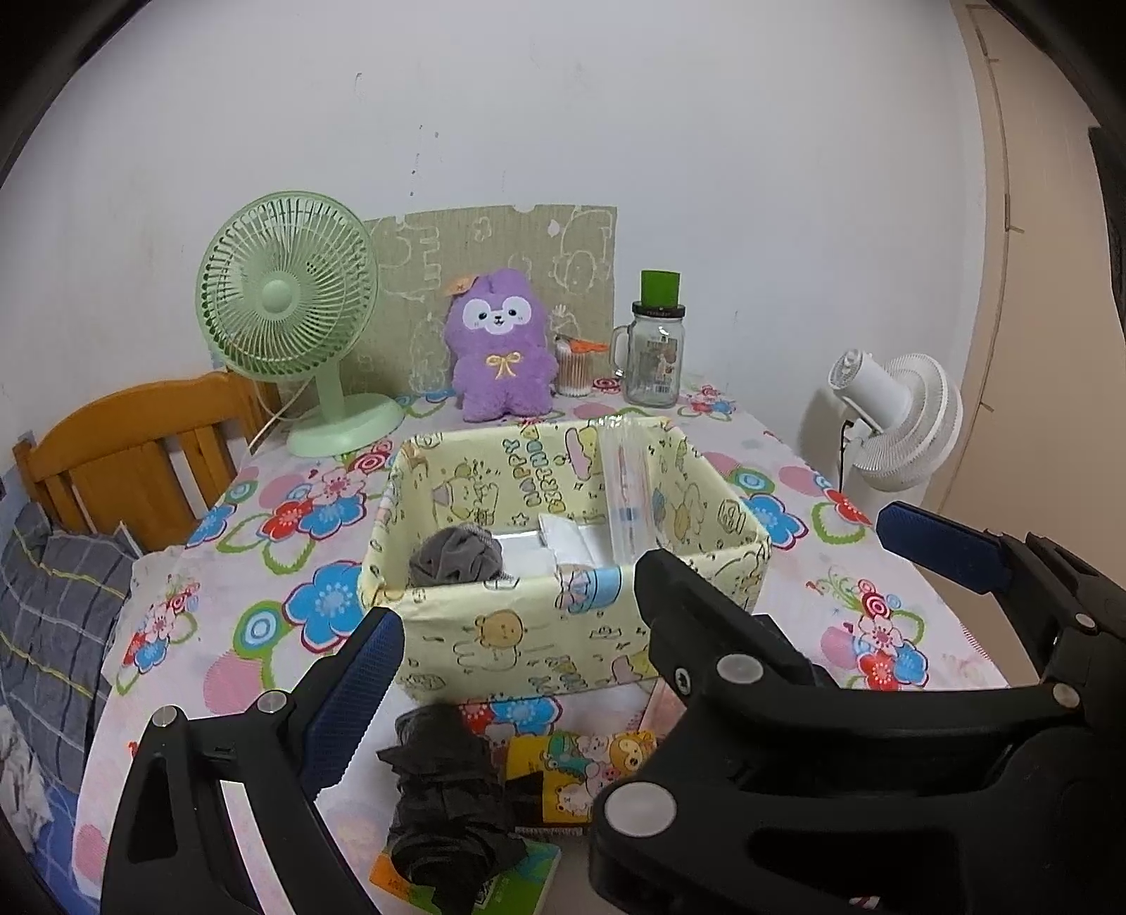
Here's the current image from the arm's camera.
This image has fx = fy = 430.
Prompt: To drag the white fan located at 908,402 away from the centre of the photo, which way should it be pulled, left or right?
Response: right

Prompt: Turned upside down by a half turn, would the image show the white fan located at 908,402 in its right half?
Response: no

